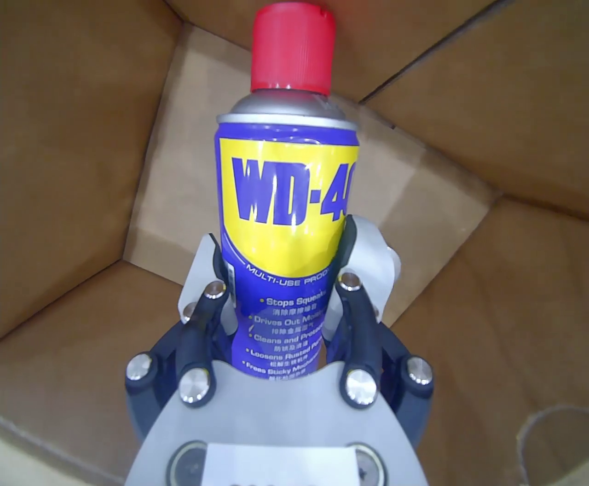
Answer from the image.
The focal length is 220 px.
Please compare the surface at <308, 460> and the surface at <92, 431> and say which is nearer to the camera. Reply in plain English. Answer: It looks like the surface at <308, 460> is nearer.
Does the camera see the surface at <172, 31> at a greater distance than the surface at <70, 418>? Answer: yes
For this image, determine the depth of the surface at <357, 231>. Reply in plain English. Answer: The surface at <357, 231> sits about 9.3 cm away.
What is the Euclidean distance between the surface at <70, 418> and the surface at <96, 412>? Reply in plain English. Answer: Roughly 1.3 cm in a straight line.
